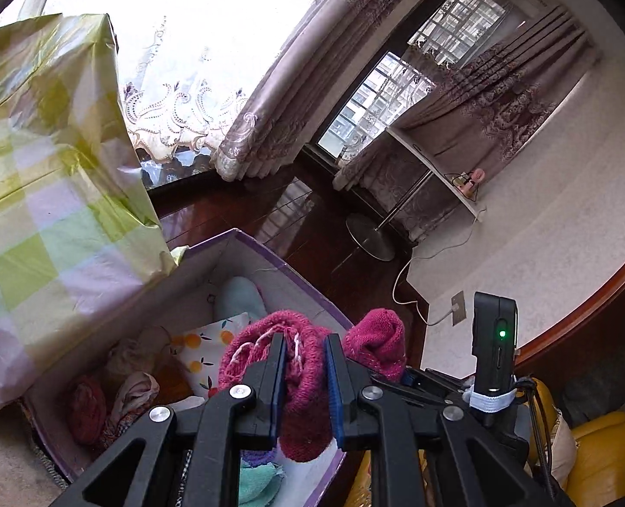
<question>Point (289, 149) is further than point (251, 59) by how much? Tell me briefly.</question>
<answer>The additional distance from the camera to point (289, 149), beyond point (251, 59), is 54 centimetres.</answer>
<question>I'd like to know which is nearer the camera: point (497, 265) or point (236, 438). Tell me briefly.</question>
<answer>Of point (497, 265) and point (236, 438), the one in front from the camera's view is point (236, 438).</answer>
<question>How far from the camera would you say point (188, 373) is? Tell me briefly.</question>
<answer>Seen from the camera, point (188, 373) lies at a depth of 23 centimetres.</answer>
